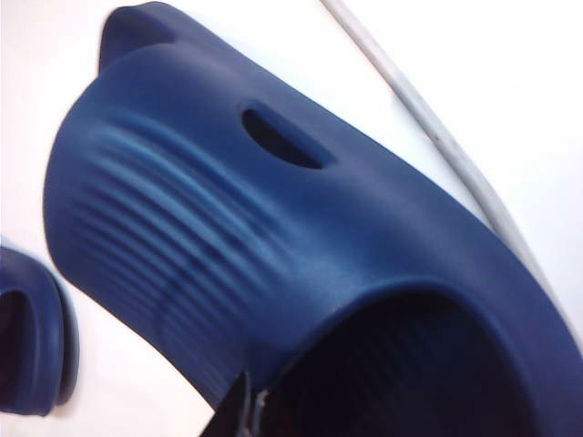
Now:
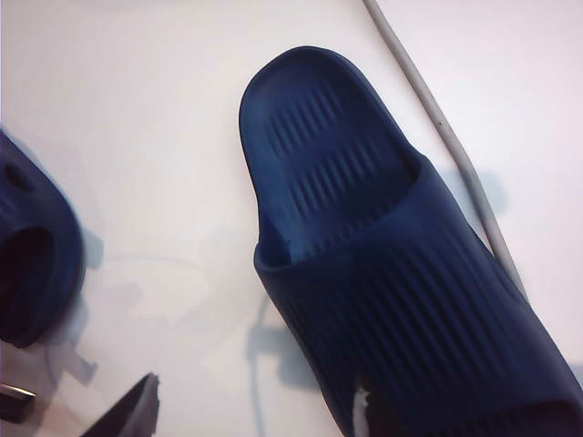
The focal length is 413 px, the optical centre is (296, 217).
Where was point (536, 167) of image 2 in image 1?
[520, 146]
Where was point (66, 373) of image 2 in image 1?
out of view
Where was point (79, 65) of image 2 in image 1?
[25, 121]
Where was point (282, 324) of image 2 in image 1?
hidden
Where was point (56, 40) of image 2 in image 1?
[4, 99]
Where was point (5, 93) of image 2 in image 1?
out of view
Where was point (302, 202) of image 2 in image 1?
hidden
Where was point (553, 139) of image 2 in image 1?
[538, 97]
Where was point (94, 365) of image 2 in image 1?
out of view
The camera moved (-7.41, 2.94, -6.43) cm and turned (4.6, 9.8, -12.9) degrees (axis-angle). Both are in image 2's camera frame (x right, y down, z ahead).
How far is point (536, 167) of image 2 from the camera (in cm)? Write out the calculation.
Same point in image 1: (520, 146)
Lens distortion: small
Without the rotation = (520, 146) rotated by (-4.6, -9.8, 12.9) degrees = (441, 223)
Disparity in x = 441 - 536 = -95 px
Pixels from centre = 441 - 296 = 145 px
Depth = (focal length * move right - pixels from centre * move ahead) / disparity = (413 * (-7.41) - 145 * (-6.43)) / (-95) = (-3060.33 - (-932.35)) / (-95) = -2127.98 / (-95) = 22.4 cm
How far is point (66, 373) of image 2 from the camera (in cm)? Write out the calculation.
Same point in image 1: out of view, so can't triangulate
Depth by eye ≈ 33.5 cm
